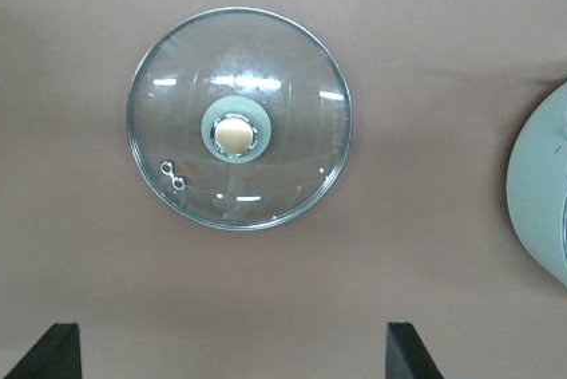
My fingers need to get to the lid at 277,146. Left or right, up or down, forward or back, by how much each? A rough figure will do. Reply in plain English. To get to the lid at 277,146: 2 cm to the right, 2 cm up and 40 cm forward.
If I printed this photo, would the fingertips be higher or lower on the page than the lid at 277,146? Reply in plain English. In the photo, the fingertips appear lower than the lid at 277,146.
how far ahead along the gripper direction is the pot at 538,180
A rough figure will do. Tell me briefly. Approx. 32 cm.
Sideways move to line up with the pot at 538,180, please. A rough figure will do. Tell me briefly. For the pot at 538,180: 26 cm to the right.
